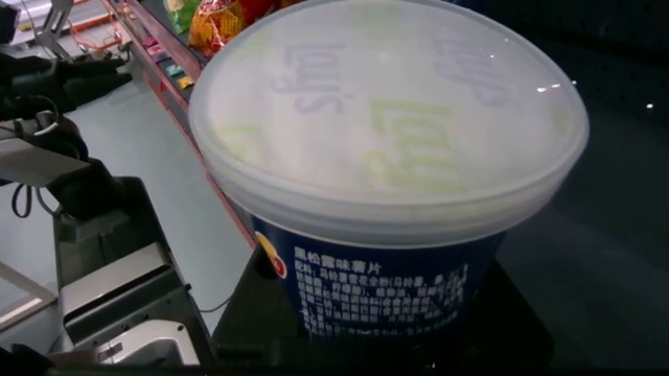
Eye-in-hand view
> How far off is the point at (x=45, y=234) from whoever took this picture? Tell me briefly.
Measured from the camera, the point at (x=45, y=234) is 71.0in away.
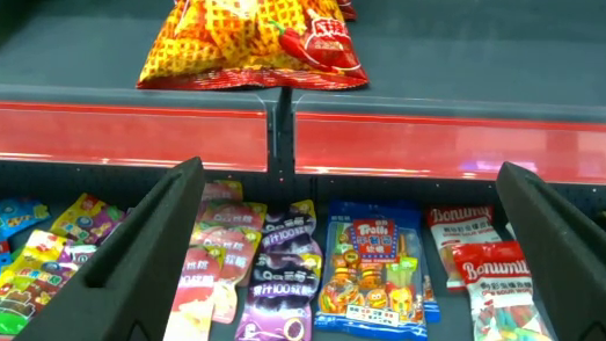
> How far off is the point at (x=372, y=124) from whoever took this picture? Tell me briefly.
Measured from the camera, the point at (x=372, y=124) is 9.3in away.
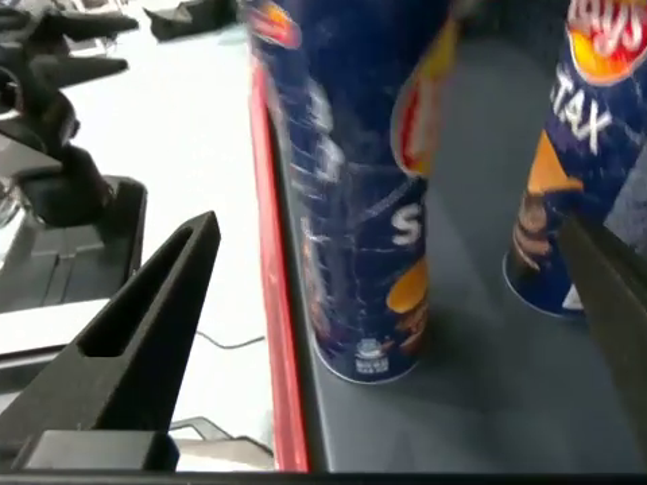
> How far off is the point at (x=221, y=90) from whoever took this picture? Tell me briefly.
Measured from the camera, the point at (x=221, y=90) is 91.8in away.
